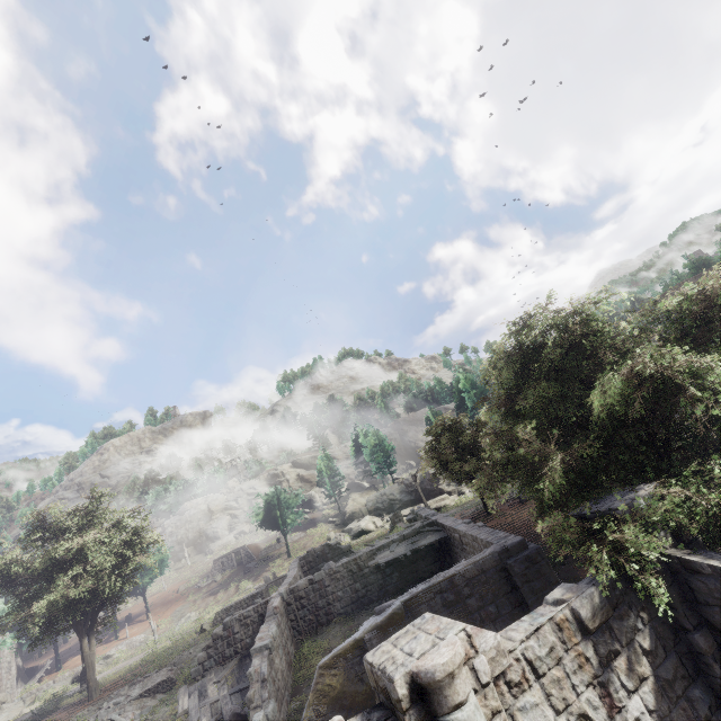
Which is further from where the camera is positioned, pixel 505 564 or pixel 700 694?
pixel 505 564

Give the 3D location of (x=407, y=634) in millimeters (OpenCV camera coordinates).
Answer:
(733, 4298, 5648)

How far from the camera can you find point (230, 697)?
15.2 meters

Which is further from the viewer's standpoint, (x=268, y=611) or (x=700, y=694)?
(x=268, y=611)

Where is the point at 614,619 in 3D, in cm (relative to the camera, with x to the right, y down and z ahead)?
(420, 428, 596)

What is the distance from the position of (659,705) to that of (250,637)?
1857 cm

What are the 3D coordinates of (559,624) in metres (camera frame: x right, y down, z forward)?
(3.14, 4.17, 5.69)

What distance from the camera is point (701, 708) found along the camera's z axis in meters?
5.70

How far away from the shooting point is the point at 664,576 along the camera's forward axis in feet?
20.5

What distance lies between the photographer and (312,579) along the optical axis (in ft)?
63.5

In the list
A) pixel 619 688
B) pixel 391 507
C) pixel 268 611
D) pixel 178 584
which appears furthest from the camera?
pixel 178 584

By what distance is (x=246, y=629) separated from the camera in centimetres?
1845

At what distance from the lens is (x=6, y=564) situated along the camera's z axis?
62.9 feet

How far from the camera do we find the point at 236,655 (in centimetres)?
1809

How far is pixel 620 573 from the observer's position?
6.34 metres

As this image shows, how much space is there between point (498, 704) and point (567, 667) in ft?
4.83

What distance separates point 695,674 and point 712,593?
143cm

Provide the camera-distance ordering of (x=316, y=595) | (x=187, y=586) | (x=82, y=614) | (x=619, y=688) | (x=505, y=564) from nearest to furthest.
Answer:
(x=619, y=688) → (x=505, y=564) → (x=316, y=595) → (x=82, y=614) → (x=187, y=586)

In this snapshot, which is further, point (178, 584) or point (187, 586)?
point (178, 584)

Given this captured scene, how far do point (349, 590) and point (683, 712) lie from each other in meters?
16.4

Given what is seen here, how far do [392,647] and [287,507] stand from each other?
46.7 meters

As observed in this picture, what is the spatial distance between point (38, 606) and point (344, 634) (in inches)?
604

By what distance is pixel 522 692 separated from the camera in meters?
5.15
